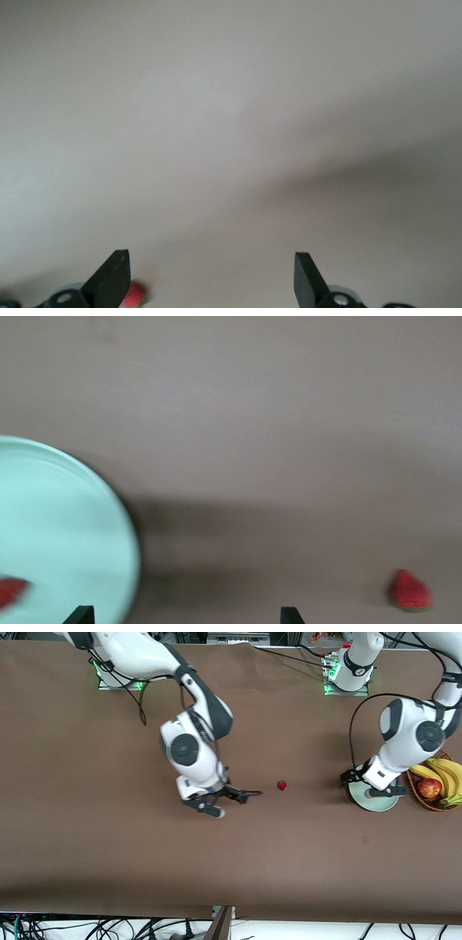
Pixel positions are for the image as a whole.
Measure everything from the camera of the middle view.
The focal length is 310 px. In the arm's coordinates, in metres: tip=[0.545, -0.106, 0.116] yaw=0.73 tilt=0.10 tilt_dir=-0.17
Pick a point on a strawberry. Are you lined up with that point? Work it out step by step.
Strawberry: at (410, 589)
Going straight down, the gripper lands at: (188, 540)
Error right in the image ≈ 0.206 m
Error up in the image ≈ -0.050 m
Image right, in the arm's axes = (cos(yaw), sin(yaw)) = (cos(0.73), sin(0.73)) = (0.745, 0.667)
Image up, in the arm's axes = (-sin(yaw), cos(yaw)) = (-0.667, 0.745)
Move = error right × image right + error up × image up = 0.206 × (0.745, 0.667) + (-0.050) × (-0.667, 0.745) = (0.187, 0.100) m
Goal = tip + move = (0.545, -0.106) + (0.187, 0.100) = (0.732, -0.006) m
Length of the move = √(0.187² + 0.100²) = 0.212 m
Lined up (within 0.02 m)? 0.212 ≥ 0.02, so no
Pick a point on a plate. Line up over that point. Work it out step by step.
Plate: at (34, 523)
Going straight down, the gripper lands at: (188, 540)
Error right in the image ≈ -0.133 m
Error up in the image ≈ 0.021 m
Image right, in the arm's axes = (cos(yaw), sin(yaw)) = (cos(0.73), sin(0.73)) = (0.745, 0.667)
Image up, in the arm's axes = (-sin(yaw), cos(yaw)) = (-0.667, 0.745)
Move = error right × image right + error up × image up = -0.133 × (0.745, 0.667) + 0.021 × (-0.667, 0.745) = (-0.113, -0.073) m
Goal = tip + move = (0.545, -0.106) + (-0.113, -0.073) = (0.432, -0.179) m
Length of the move = √((-0.113)² + (-0.073)²) = 0.135 m
Lined up before the move (within 0.02 m)? 0.135 ≥ 0.02, so no
